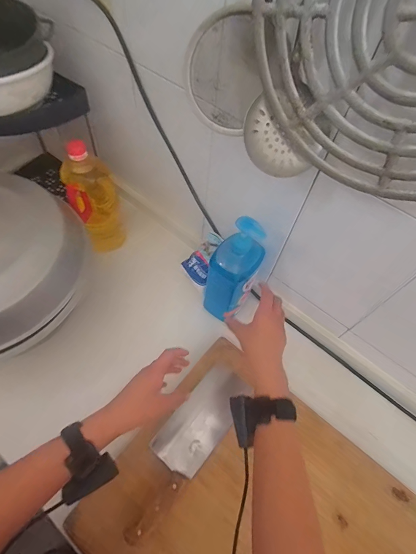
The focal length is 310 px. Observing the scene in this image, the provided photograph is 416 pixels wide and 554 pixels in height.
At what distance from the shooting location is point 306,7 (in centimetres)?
30.8

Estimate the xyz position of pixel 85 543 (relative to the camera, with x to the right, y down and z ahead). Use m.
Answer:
(-0.204, 0.445, 0.523)

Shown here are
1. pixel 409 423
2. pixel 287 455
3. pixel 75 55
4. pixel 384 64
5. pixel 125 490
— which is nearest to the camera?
pixel 384 64

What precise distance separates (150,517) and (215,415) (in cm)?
19.2

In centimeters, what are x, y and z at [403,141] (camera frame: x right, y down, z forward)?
(20.9, -14.6, 33.7)

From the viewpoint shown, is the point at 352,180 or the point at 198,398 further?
the point at 198,398

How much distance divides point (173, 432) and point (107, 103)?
2.531 feet

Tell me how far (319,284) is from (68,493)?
0.538 m

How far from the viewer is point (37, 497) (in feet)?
1.176

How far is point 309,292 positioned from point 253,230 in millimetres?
209

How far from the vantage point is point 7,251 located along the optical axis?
502mm

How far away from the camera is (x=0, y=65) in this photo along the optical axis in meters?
0.506

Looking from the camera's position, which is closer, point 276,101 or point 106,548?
point 276,101

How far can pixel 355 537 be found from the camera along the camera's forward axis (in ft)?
1.798

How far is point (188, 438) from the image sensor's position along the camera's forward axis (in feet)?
1.942

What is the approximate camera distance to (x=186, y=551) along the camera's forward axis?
505 millimetres

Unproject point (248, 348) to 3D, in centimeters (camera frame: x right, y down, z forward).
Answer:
(6.3, 11.0, 48.7)

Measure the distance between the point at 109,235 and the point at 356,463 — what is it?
726mm

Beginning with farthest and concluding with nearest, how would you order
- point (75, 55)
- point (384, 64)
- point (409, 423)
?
1. point (409, 423)
2. point (75, 55)
3. point (384, 64)

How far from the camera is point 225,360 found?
0.664 metres

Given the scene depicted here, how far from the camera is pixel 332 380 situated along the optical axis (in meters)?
0.754

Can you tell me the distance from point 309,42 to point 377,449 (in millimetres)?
978

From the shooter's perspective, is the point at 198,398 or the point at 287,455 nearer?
the point at 287,455
